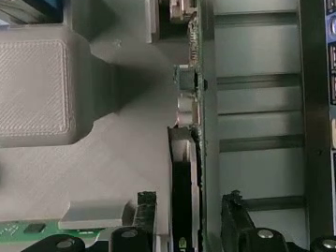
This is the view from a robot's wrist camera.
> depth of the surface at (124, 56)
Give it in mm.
227 mm
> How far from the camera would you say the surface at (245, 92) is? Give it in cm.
23.5 cm
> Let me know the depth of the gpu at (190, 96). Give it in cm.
15.8 cm
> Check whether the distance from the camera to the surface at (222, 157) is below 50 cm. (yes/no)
yes
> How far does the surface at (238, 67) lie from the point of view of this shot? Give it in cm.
23.3 cm
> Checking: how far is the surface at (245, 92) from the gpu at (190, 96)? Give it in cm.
8.7 cm
